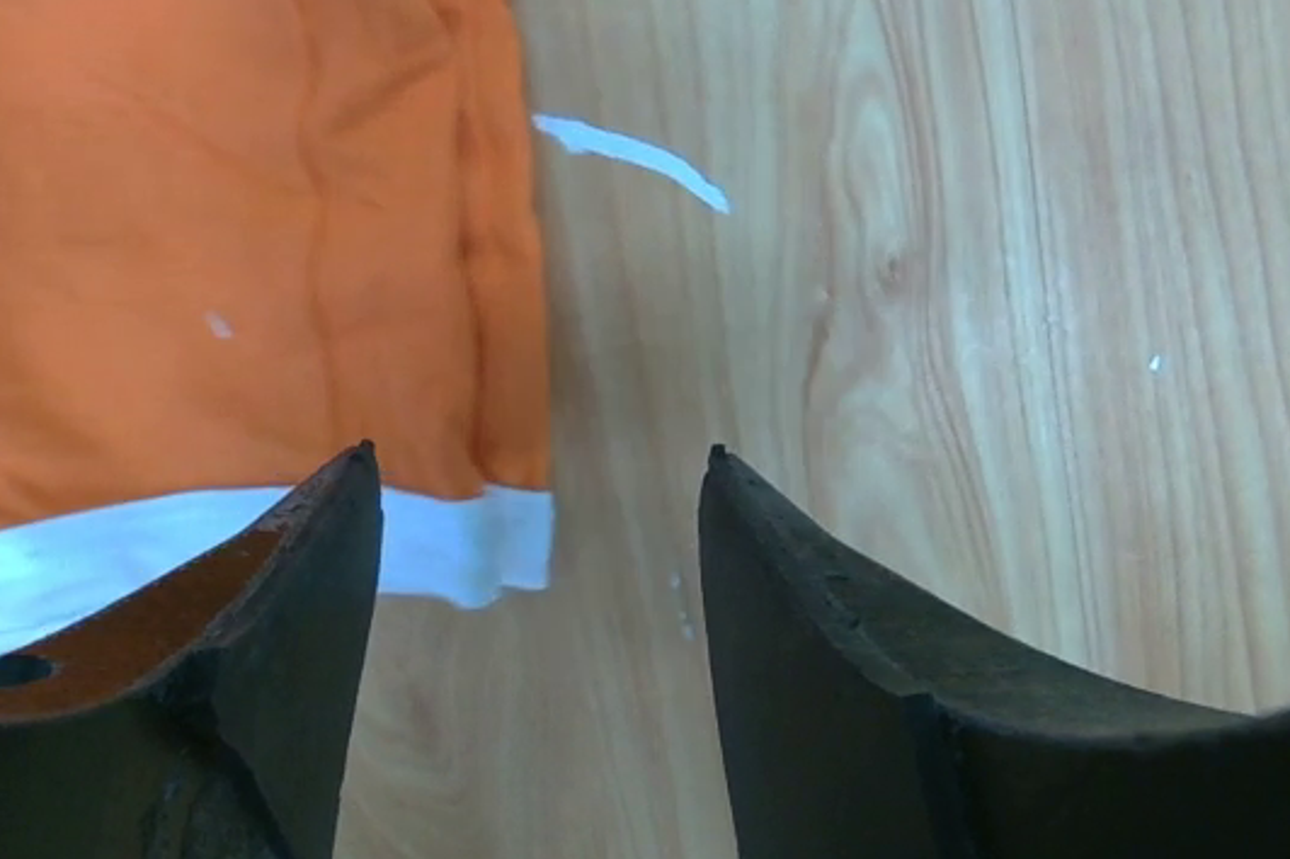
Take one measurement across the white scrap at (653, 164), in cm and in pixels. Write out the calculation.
Real size: about 3.3 cm
Opposite edges: (534, 116), (722, 192)
Apparent size = sqrt((722 - 534)^2 + (192 - 116)^2) = 203 px
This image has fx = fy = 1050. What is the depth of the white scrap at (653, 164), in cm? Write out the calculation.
Depth = focal length * real size / apparent size = 1050 * 3.3 / 203 = 17.1 cm
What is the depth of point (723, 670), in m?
0.125
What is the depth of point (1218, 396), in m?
0.159
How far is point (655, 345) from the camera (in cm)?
17.4
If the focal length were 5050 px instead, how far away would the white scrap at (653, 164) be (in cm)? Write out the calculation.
Depth = focal length * real size / apparent size = 5050 * 3.3 / 203 = 82.1 cm
